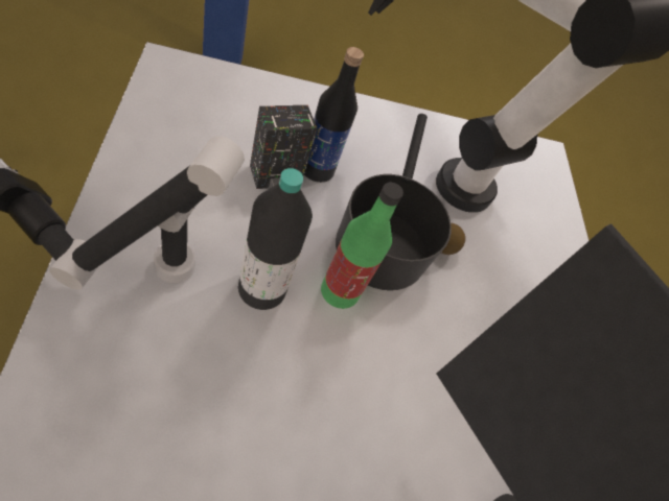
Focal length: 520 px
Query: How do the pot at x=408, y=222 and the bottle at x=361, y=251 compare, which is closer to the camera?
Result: bottle
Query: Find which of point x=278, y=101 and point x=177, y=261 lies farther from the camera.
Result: point x=278, y=101
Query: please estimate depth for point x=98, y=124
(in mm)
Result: 1856
